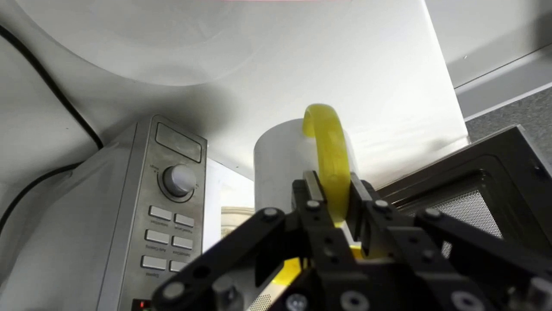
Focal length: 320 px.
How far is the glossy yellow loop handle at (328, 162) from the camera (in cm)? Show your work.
True size ≈ 1.5 cm
Opposite edges: (318, 166), (347, 157)
Size in the image = √((347 − 318)² + (166 − 157)²) = 30 px
Distance from the camera = focal length × true size / size in the image = 320 × 1.5 / 30 = 16.0 cm
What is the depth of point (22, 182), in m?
0.452
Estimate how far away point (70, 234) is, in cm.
31.9
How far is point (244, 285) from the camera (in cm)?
9.7
